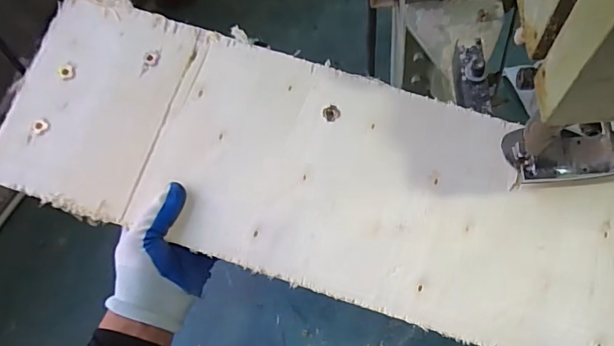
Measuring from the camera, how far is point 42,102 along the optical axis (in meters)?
0.519

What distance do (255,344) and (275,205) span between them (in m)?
1.066

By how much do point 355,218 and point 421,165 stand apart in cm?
8.5

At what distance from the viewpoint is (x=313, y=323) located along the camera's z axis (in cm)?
136.7

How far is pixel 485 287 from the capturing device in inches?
15.29

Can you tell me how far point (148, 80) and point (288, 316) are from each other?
1.050 metres

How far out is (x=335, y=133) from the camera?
0.458 metres

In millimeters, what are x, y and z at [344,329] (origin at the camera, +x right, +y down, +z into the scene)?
(121, 488, 1340)

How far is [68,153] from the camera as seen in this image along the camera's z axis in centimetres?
50.1

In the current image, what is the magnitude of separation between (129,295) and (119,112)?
18.8cm

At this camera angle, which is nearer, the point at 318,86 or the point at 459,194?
the point at 459,194

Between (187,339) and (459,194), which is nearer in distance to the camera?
(459,194)

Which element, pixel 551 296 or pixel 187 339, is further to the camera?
pixel 187 339

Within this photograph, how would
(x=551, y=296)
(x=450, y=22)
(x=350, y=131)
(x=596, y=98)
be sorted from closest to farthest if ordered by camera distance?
(x=596, y=98) < (x=551, y=296) < (x=350, y=131) < (x=450, y=22)

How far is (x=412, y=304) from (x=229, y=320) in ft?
3.758

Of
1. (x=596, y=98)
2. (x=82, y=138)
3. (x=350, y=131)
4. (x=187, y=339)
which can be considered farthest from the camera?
(x=187, y=339)

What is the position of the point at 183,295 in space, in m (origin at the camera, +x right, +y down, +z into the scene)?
(-0.115, 0.120, 0.446)

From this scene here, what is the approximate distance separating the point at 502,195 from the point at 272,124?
244mm

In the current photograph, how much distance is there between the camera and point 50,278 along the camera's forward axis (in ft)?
5.237

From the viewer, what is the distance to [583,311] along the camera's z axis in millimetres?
366

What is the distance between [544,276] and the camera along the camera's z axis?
382 mm

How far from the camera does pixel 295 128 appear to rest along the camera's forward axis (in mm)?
467

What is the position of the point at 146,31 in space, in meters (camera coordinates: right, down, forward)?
(-0.163, -0.146, 0.522)
